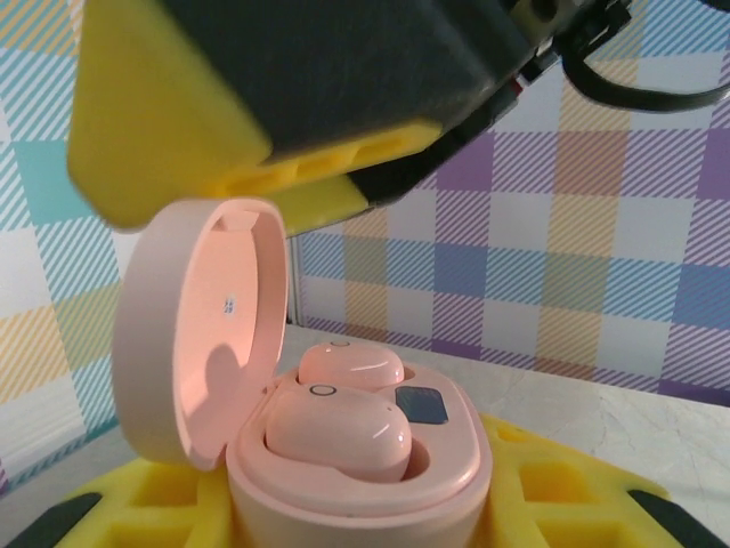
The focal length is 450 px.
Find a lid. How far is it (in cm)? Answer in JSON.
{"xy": [194, 364], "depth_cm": 7.2}
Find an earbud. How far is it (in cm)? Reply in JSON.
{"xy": [350, 430], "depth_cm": 6.1}
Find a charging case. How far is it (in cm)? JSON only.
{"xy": [165, 365], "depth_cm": 5.3}
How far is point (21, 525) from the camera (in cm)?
41.4
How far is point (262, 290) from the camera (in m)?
0.096
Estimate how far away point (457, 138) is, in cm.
11.8
